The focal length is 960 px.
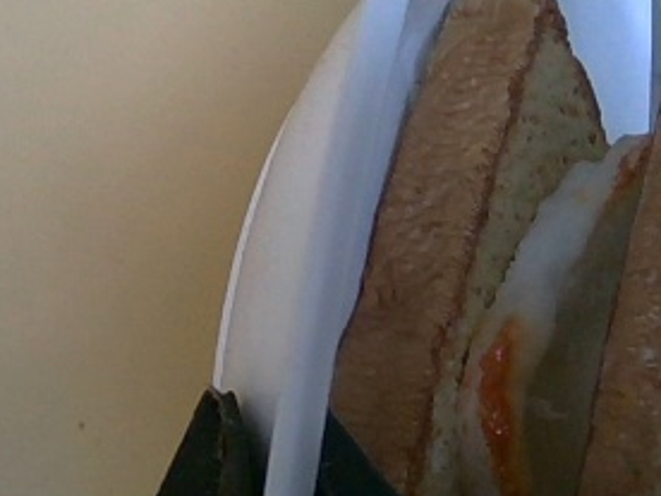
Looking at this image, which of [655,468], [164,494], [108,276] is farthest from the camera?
[108,276]

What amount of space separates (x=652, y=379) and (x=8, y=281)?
74 mm

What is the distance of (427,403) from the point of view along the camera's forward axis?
4.94 inches

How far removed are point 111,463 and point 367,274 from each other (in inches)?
1.71

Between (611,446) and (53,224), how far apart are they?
7.0 cm

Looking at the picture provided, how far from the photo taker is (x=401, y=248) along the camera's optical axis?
0.132m

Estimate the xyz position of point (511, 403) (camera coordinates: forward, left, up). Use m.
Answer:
(0.125, -0.022, -0.019)

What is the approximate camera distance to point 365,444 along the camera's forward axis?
0.410 ft

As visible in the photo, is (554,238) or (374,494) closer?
(374,494)

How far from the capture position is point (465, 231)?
131mm

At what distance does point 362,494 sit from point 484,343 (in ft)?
0.168

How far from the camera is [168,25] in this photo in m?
0.136

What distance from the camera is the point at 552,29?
0.450ft

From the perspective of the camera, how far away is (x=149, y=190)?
13.3cm

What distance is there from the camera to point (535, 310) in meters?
0.129

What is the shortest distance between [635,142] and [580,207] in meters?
0.014

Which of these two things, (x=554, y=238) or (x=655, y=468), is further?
(x=554, y=238)

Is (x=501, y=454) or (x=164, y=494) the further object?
(x=501, y=454)

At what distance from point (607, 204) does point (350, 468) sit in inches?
2.45

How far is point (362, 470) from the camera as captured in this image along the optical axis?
8.5cm

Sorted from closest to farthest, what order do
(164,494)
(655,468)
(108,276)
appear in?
(164,494)
(655,468)
(108,276)

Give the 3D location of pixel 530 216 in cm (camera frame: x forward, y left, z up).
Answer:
(13.7, -2.7, 0.4)

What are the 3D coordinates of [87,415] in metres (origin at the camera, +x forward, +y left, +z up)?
(0.126, 0.033, -0.023)
